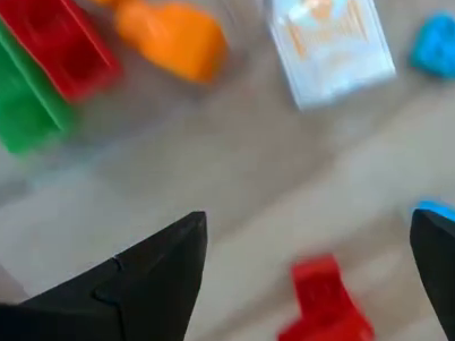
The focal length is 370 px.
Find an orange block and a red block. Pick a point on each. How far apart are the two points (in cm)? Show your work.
Orange block: pixel (170, 31), depth ≈ 17.5 cm
Red block: pixel (44, 19), depth ≈ 19.3 cm
Gap across the image ≈ 7.4 cm
Depth gap = 19.3 - 17.5 = 1.8 cm
Total distance = √(gap across the image² + depth gap²) = √(7.4² + 1.8²) = 7.6 cm
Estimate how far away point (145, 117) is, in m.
0.241
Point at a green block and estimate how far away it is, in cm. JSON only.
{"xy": [29, 116], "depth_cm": 19.9}
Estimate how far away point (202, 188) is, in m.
0.251
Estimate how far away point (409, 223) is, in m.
0.265
